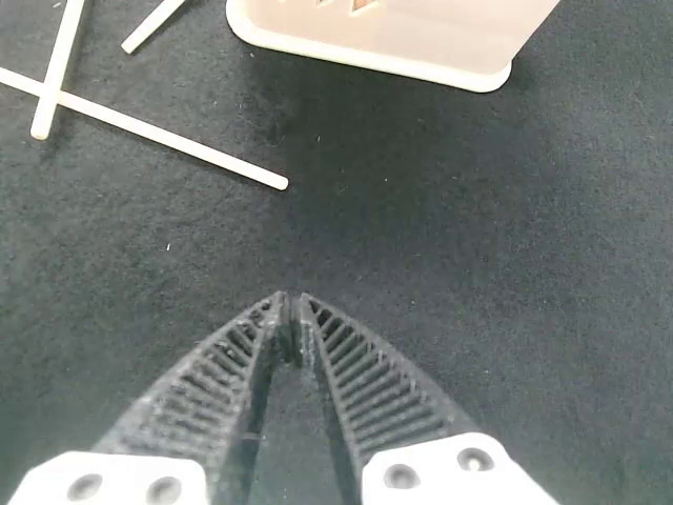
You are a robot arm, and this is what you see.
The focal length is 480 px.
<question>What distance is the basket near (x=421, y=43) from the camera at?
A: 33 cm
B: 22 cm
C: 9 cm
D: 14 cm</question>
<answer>B</answer>
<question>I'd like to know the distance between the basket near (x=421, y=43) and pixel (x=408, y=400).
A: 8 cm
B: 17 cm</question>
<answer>B</answer>
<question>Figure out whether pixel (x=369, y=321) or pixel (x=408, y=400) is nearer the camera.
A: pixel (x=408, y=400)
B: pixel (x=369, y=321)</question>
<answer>A</answer>
